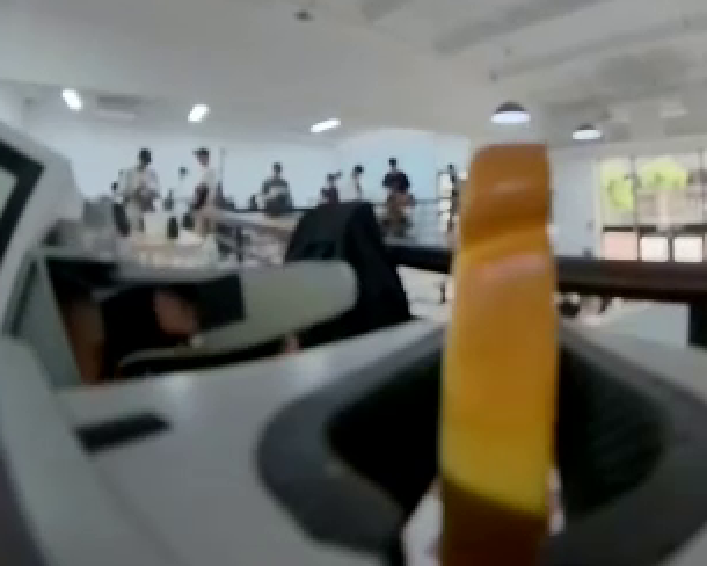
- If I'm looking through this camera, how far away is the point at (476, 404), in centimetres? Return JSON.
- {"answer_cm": 8.1}
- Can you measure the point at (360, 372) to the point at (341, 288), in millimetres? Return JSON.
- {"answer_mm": 91}
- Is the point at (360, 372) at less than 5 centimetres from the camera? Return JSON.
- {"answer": false}
